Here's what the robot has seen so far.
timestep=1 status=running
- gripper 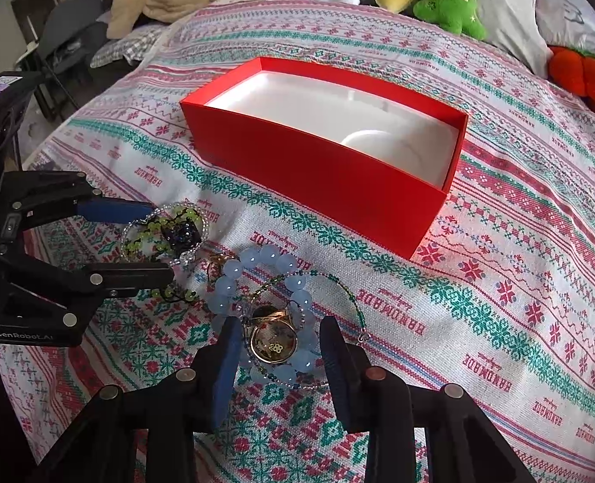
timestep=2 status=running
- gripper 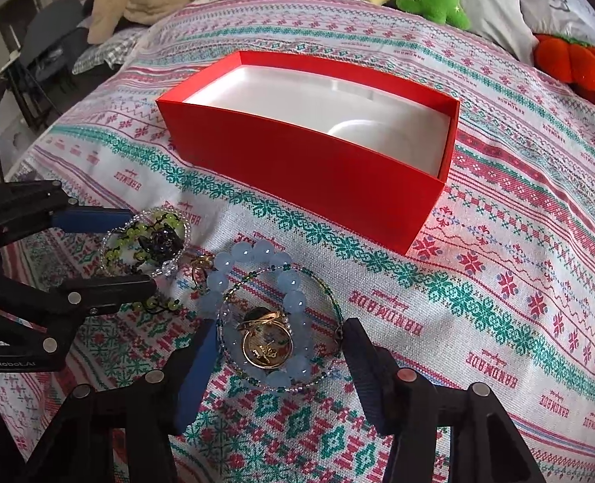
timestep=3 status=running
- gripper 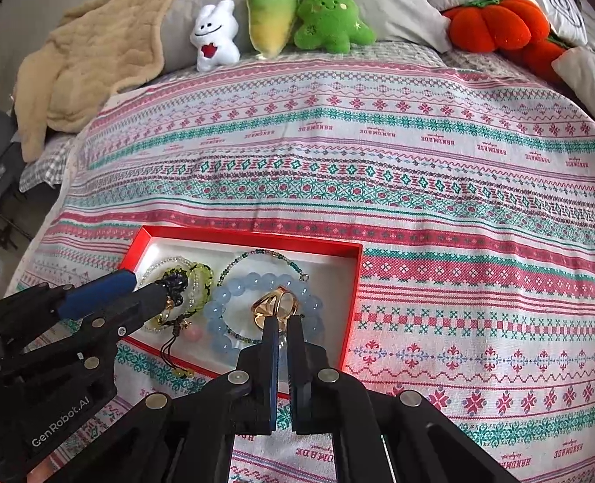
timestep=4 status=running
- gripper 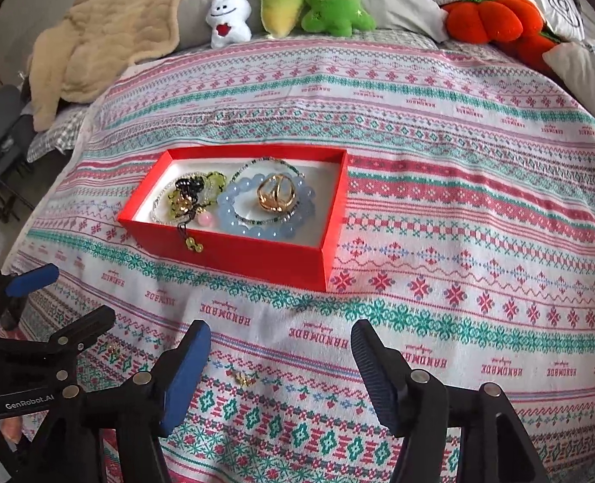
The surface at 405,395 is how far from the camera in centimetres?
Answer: 6.6 cm
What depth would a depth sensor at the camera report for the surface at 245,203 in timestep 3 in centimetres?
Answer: 25.2 cm
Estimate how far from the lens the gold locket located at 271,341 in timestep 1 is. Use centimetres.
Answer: 12.9 cm
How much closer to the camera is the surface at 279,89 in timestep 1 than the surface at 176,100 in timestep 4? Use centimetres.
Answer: 20.9 cm
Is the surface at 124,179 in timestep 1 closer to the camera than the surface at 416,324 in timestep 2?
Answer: Nope
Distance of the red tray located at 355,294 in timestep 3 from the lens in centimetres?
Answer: 13.5 cm
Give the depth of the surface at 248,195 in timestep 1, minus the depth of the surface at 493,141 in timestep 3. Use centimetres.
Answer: -6.3 cm
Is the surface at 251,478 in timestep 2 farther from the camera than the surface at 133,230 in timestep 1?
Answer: Nope
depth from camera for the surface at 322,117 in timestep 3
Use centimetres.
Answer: 29.0 cm
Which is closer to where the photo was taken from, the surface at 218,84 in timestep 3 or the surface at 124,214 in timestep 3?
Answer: The surface at 124,214 in timestep 3
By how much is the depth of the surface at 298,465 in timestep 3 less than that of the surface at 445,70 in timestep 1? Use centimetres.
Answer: 12.0 cm
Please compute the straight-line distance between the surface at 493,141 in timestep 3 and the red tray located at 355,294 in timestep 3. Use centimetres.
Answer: 27.3 cm
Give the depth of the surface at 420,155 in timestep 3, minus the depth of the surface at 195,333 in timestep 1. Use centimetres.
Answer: 12.5 cm
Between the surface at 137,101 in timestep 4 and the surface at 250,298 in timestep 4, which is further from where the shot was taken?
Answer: The surface at 137,101 in timestep 4
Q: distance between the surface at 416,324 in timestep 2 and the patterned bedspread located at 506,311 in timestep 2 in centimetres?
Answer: 6.2 cm
